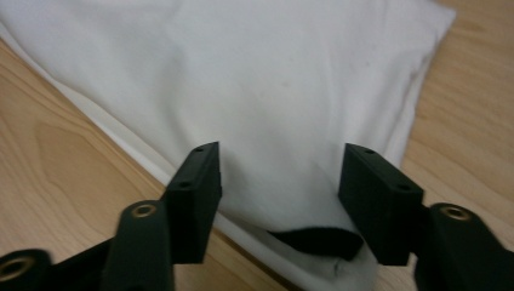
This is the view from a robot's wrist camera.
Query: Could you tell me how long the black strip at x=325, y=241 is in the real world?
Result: about 3.1 centimeters
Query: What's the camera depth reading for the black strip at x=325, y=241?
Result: about 8.6 centimeters
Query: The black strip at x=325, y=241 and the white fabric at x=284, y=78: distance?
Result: about 8.2 centimeters
